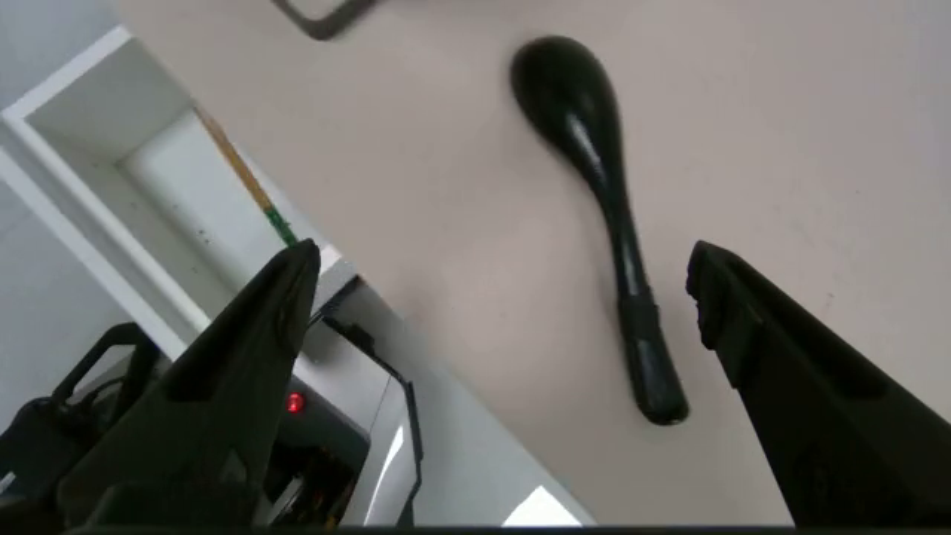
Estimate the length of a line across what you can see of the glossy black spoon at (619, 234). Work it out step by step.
True size ≈ 16.1 cm
Edges: (542, 38), (689, 410)
Size in pixels = √((689 − 542)² + (410 − 38)²) = 400 px
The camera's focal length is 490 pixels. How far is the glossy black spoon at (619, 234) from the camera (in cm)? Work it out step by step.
Distance = focal length × true size ÷ size in pixels = 490 × 16.1 ÷ 400 = 19.7 cm
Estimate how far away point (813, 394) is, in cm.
7.8
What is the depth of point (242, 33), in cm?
20.2
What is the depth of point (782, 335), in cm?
8.8
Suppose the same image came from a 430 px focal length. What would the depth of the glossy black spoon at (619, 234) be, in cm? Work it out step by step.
Distance = focal length × true size ÷ size in pixels = 430 × 16.1 ÷ 400 = 17.3 cm
